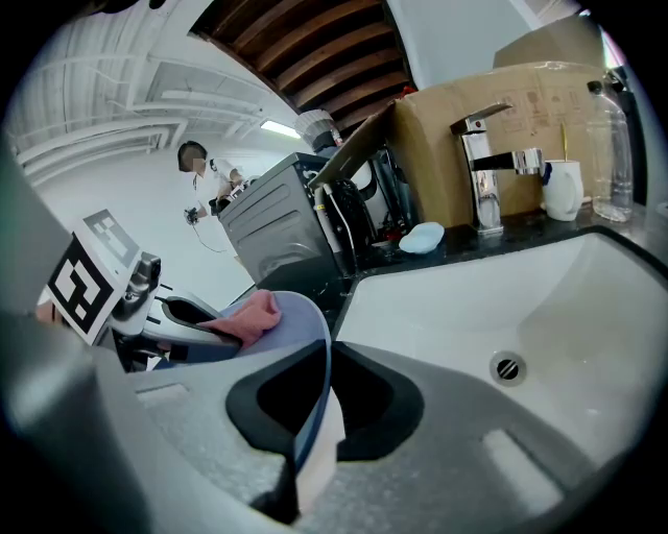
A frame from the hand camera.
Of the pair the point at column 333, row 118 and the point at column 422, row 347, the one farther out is the point at column 333, row 118.
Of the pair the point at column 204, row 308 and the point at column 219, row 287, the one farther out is the point at column 219, row 287.
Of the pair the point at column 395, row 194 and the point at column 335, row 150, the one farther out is the point at column 395, row 194.
